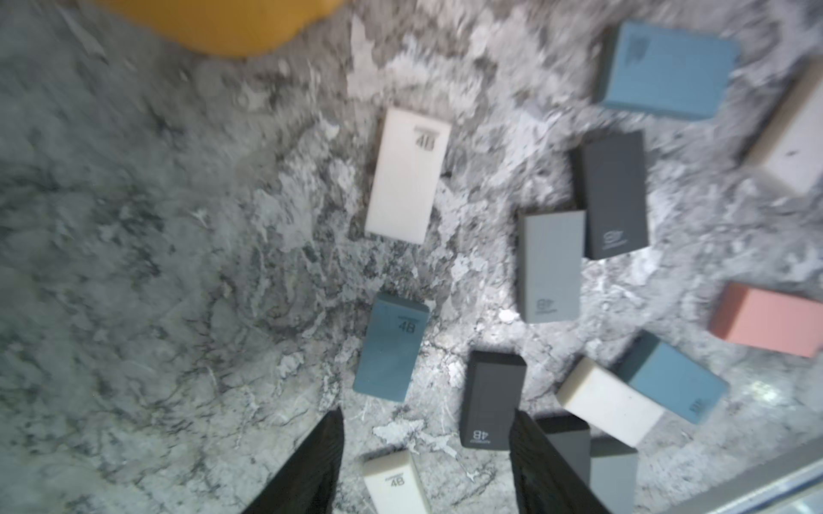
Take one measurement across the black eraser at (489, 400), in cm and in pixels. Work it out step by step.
Actual span ≈ 2.6 cm
Edges: (463, 397), (519, 404)
Span in the image = √((519 − 463)² + (404 − 397)²) = 56 px
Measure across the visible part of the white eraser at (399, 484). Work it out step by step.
Actual span ≈ 2.6 cm
Edges: (370, 495), (419, 478)
Span in the image = √((419 − 370)² + (495 − 478)²) = 52 px
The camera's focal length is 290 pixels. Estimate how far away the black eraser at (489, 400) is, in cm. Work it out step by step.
Depth = focal length × actual span / span in the image = 290 × 2.6 / 56 = 13.5 cm
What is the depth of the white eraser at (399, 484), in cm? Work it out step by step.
Depth = focal length × actual span / span in the image = 290 × 2.6 / 52 = 14.5 cm
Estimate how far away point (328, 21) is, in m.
0.10
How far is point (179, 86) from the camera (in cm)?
10.8
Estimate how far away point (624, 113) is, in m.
0.11
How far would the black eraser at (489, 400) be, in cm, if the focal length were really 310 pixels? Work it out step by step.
Depth = focal length × actual span / span in the image = 310 × 2.6 / 56 = 14.4 cm
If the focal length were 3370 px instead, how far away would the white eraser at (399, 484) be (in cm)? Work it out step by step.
Depth = focal length × actual span / span in the image = 3370 × 2.6 / 52 = 168.5 cm
